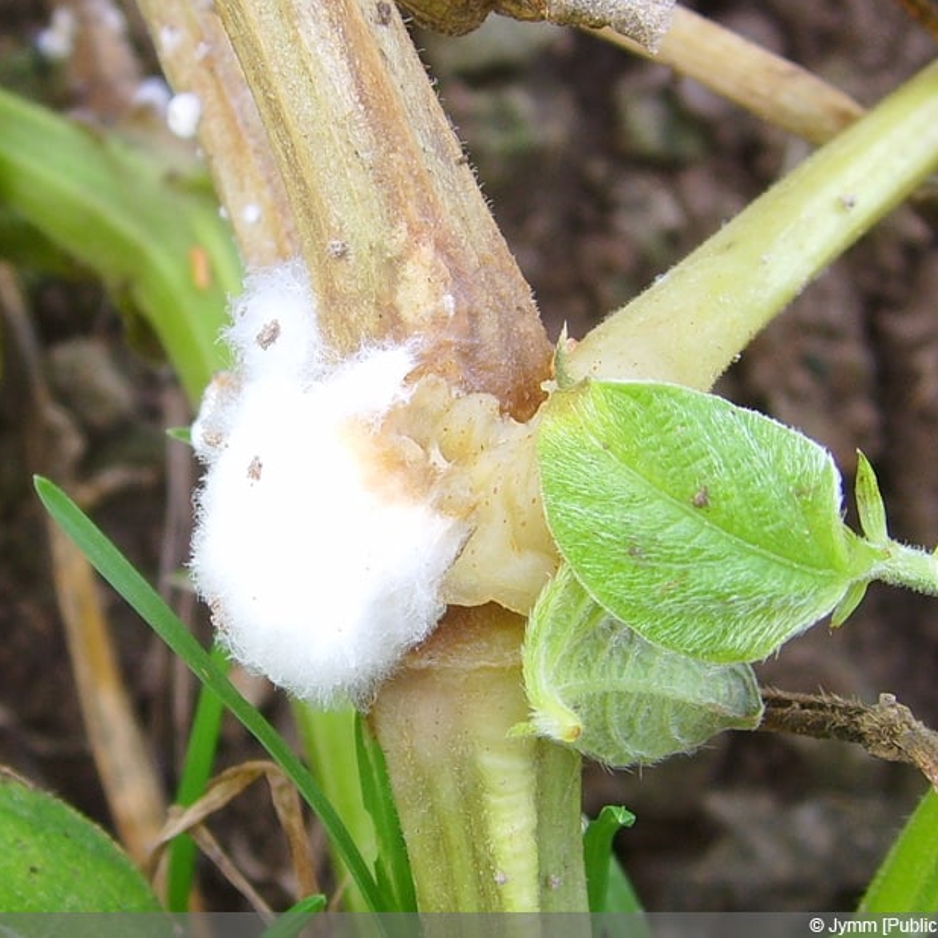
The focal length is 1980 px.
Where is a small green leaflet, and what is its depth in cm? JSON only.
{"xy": [694, 516], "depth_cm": 10.3}
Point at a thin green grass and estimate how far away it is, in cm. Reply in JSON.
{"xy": [207, 674], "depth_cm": 12.6}
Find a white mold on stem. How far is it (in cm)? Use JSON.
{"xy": [316, 503], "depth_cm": 11.3}
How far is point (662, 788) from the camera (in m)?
0.18
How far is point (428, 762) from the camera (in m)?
0.12
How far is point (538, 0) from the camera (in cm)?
12.0
